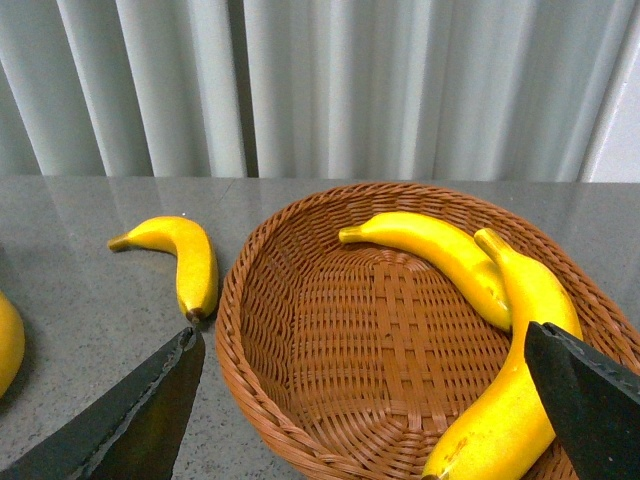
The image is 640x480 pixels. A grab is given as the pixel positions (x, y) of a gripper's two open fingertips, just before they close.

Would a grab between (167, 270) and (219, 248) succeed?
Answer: Yes

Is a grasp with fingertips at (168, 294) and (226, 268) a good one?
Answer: Yes

